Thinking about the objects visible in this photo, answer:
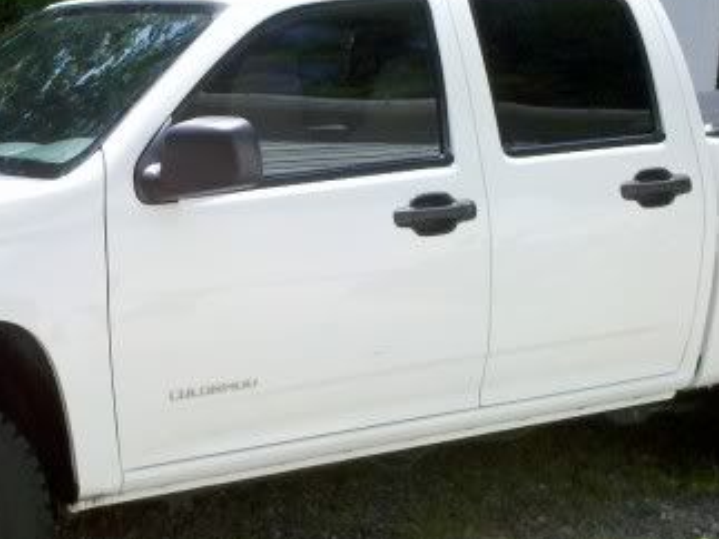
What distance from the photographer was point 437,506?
5.88m

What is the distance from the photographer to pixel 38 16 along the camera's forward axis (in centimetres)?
563

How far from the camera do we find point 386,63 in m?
5.15

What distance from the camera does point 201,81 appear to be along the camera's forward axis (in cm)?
471

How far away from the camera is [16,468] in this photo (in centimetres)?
429

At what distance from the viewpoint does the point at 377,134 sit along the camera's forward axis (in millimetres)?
5069

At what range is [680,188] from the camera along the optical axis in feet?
18.6

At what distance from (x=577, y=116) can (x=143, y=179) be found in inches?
67.6

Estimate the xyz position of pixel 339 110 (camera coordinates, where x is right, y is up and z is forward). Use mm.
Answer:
(-63, 489, 5007)

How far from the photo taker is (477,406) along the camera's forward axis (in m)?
5.29

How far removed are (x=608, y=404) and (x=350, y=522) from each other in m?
0.97

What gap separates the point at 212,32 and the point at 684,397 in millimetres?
2491

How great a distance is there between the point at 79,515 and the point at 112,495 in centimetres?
118

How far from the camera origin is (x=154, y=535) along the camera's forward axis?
18.0 ft

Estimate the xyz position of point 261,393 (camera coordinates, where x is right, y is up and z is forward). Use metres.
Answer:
(-0.29, -0.36, 4.73)

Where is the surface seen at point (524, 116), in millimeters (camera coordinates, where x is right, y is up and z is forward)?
(532, 498, 5395)
